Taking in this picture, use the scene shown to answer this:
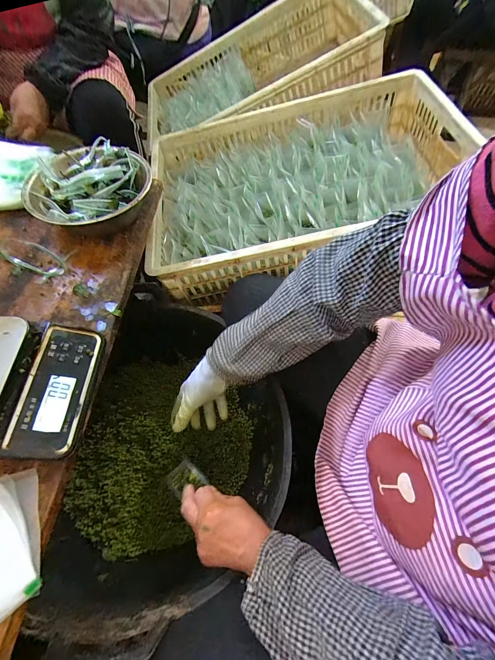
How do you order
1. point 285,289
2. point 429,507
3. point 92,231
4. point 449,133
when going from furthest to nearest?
point 449,133
point 92,231
point 285,289
point 429,507

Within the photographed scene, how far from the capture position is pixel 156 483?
536 millimetres

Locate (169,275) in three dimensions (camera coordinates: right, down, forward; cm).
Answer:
(-13.9, -9.7, 51.7)

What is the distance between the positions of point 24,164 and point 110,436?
530 mm

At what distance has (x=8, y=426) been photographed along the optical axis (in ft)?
0.965

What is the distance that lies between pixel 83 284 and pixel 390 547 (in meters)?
0.500

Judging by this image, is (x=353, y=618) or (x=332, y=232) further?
(x=332, y=232)

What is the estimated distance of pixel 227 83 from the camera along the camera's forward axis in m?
0.852

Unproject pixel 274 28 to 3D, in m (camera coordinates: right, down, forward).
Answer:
(0.083, -0.922, 0.883)

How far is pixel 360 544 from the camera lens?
0.314 metres

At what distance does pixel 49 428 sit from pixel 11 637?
172 millimetres

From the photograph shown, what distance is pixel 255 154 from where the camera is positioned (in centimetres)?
67.8

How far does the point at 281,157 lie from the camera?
2.087 feet

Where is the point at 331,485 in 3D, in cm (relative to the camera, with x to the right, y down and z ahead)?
(10.4, 19.4, 36.1)

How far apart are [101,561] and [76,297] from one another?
16.24 inches

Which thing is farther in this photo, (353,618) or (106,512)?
(106,512)

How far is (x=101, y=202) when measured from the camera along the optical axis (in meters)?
0.446

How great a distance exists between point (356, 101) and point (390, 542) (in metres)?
0.902

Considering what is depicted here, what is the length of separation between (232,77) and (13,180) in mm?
688

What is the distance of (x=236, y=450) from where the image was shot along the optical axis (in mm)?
536

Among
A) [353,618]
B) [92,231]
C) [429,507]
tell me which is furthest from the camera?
[92,231]

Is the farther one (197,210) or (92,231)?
(197,210)

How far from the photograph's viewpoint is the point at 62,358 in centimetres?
34.2
